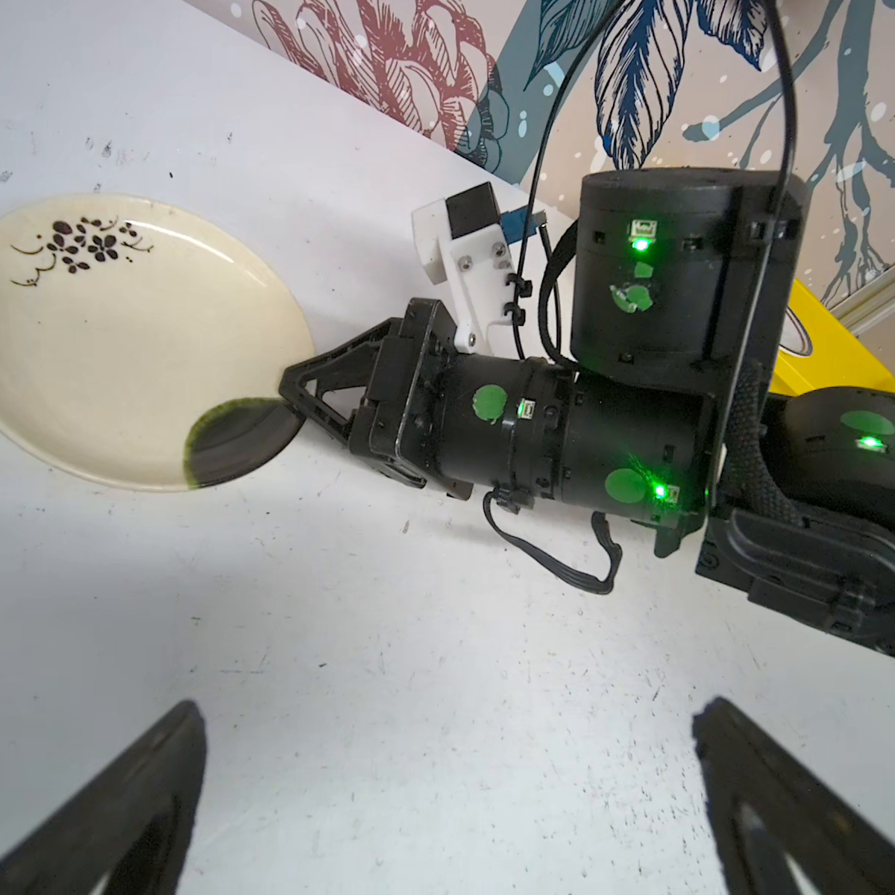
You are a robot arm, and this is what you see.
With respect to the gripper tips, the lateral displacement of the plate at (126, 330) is 6.4 inches to the left.
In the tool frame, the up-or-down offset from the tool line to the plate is 0.7 inches up.
